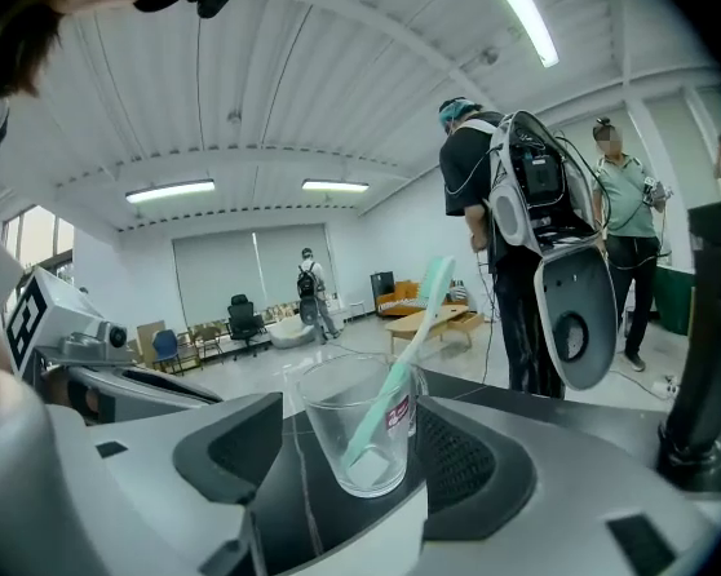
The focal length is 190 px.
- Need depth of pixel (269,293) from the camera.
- Somewhere near 402 centimetres.
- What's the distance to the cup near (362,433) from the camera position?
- The depth is 10 centimetres.
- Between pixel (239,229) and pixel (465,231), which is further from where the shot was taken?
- Pixel (239,229) lies farther out.
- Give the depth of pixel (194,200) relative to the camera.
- Pixel (194,200) sits about 256 centimetres away.
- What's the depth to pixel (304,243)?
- About 450 centimetres from the camera.
